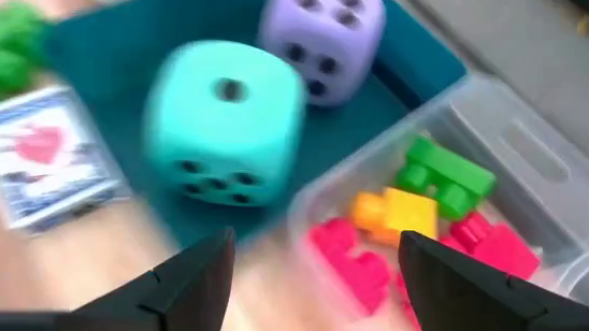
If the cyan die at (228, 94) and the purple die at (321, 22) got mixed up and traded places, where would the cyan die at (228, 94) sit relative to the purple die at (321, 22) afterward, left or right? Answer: Right
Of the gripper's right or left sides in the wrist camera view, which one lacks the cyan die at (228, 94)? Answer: Right
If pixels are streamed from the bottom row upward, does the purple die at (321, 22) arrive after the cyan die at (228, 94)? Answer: Yes
